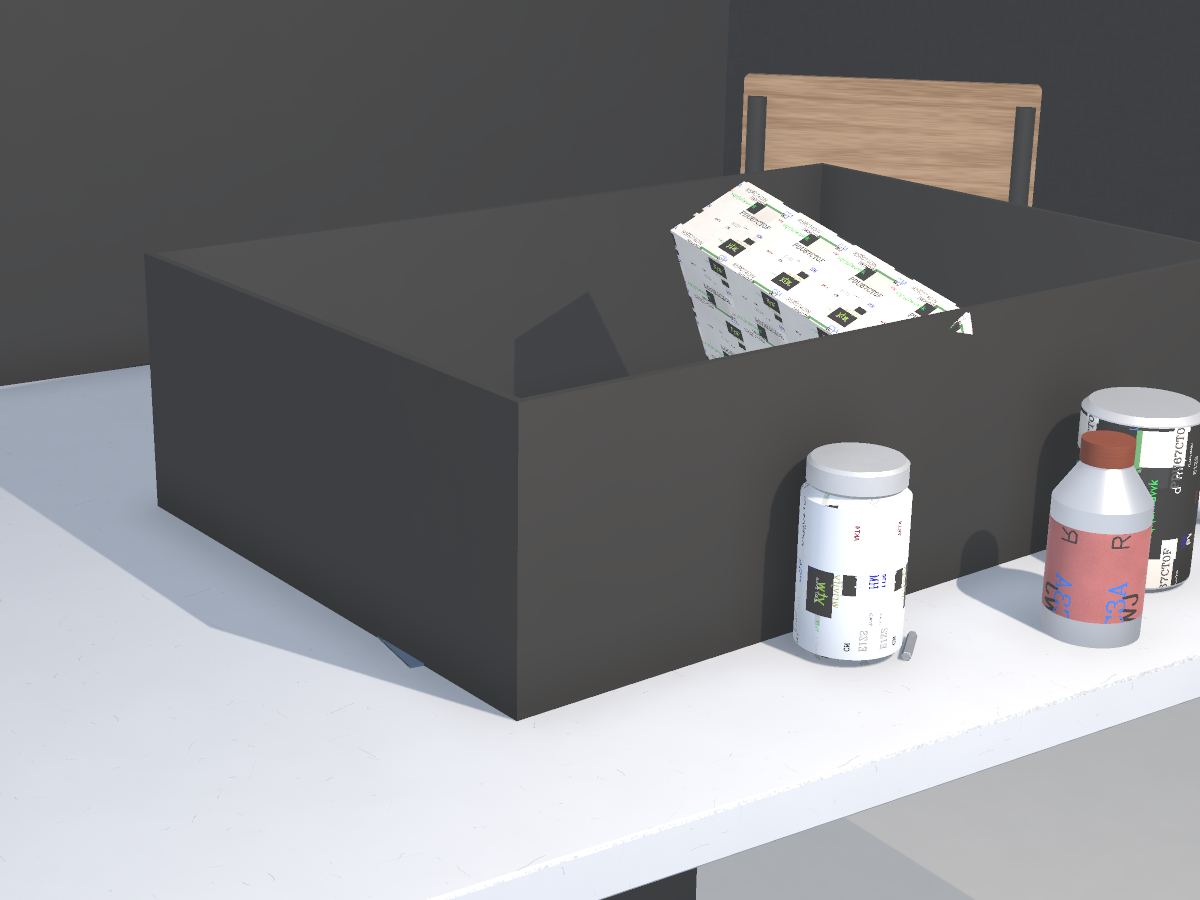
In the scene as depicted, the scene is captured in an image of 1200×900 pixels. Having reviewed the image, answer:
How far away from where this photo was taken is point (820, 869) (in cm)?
240.5

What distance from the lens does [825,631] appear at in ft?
3.55

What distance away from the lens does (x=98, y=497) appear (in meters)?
1.33

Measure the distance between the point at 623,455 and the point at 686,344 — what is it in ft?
1.84

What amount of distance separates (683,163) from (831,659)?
34.90 inches

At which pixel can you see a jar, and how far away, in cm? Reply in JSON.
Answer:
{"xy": [852, 553], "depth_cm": 106.4}

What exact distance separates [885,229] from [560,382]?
11.49 inches

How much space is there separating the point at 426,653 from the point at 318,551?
0.11 meters

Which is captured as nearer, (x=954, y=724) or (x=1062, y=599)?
(x=954, y=724)

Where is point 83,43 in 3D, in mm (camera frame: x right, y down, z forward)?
(-397, -313, 1532)

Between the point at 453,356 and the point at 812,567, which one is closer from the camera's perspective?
the point at 812,567

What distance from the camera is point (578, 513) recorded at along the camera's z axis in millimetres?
1008

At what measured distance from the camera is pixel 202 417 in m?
1.24

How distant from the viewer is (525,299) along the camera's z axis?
145.6cm

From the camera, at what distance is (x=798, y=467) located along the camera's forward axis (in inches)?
43.37

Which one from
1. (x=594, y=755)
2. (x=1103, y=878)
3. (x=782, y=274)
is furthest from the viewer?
(x=1103, y=878)

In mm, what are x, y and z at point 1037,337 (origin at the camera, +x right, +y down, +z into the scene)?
(265, -68, 1205)

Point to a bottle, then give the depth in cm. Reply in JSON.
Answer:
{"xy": [1098, 547], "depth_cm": 110.1}

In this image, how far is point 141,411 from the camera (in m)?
1.51
